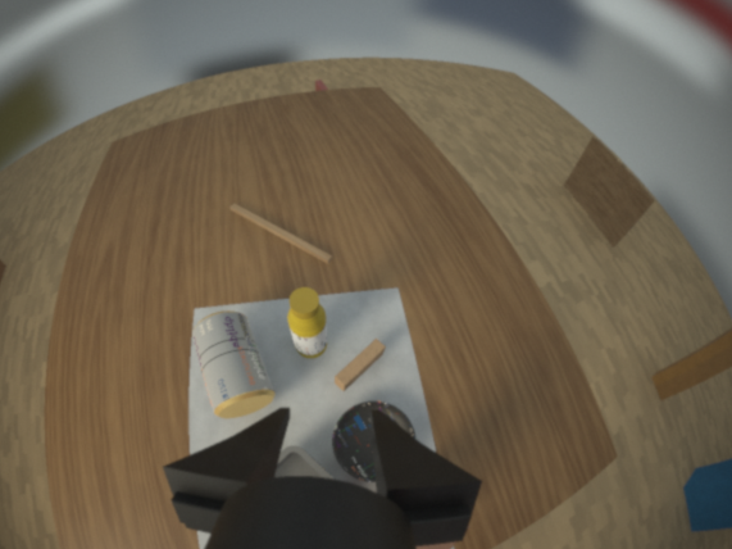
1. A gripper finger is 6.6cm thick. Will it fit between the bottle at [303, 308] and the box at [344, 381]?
No.
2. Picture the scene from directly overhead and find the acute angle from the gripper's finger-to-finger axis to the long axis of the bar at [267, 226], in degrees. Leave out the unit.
32
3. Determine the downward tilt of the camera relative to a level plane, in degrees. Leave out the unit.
55
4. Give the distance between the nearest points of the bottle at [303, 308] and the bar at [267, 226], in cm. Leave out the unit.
11.0
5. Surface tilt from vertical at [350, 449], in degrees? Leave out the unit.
90
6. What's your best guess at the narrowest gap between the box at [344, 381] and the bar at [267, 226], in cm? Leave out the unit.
14.7
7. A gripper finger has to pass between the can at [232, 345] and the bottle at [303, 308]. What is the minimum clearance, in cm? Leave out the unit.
4.4
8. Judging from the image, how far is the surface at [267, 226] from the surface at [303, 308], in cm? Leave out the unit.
24.9
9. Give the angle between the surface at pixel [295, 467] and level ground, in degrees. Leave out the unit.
0
